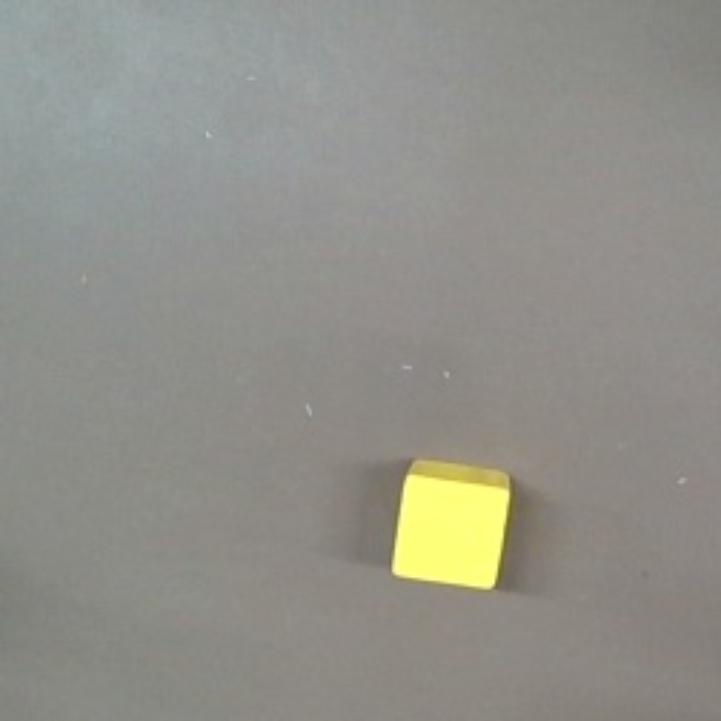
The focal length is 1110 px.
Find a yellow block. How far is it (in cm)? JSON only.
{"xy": [456, 504], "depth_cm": 51.9}
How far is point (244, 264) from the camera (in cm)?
55.0
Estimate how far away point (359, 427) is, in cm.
56.2
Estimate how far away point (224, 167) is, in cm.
54.3
